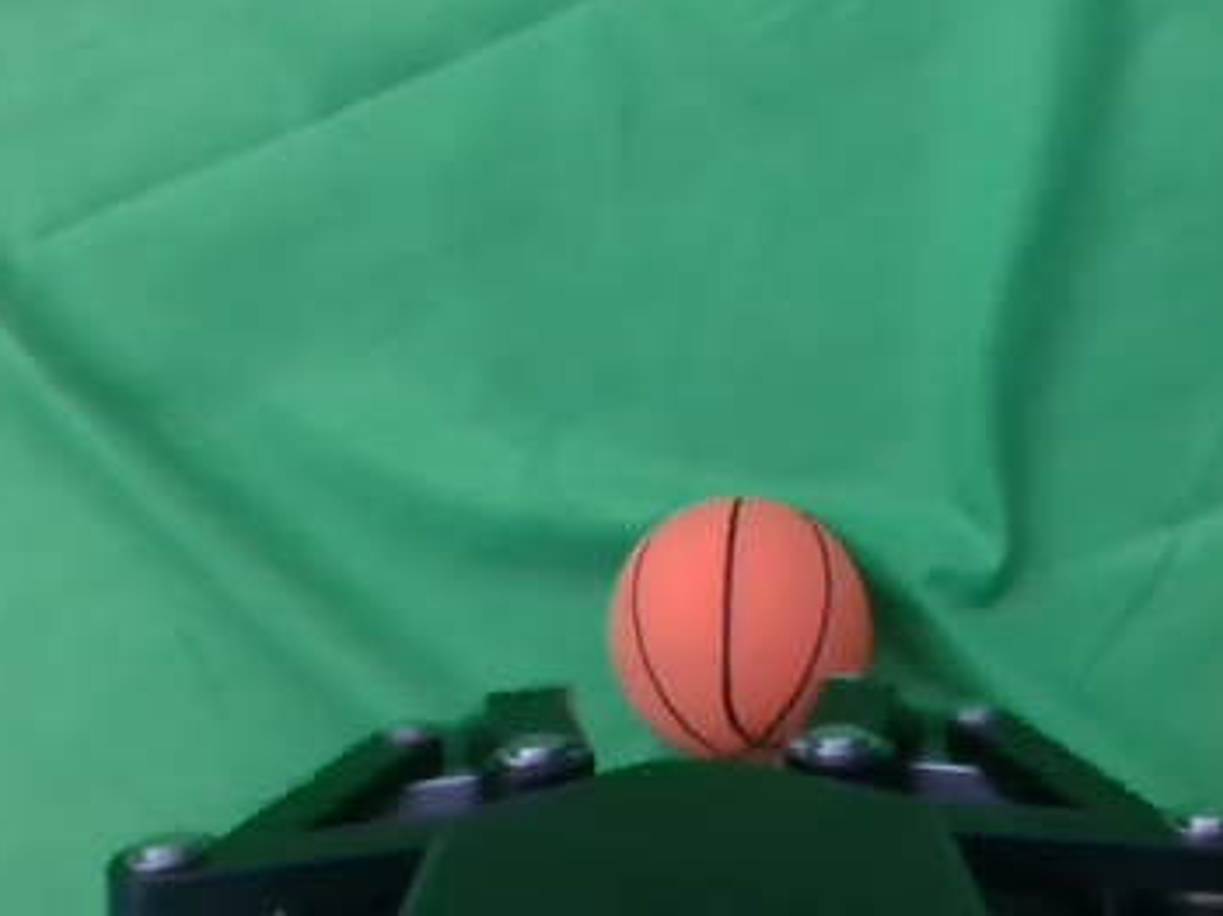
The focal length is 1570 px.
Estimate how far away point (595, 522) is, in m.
0.398
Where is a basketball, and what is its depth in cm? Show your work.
Location: (742, 603)
Edge pixels: (641, 718), (826, 533)
Size in the image = sqrt((826 - 641)**2 + (718 - 533)**2) = 262 px
Physical size ~ 5.8 cm
Depth = focal length * physical size / size in the image = 1570 * 5.8 / 262 = 34.8 cm
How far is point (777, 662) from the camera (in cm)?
34.1
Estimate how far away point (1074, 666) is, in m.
0.383
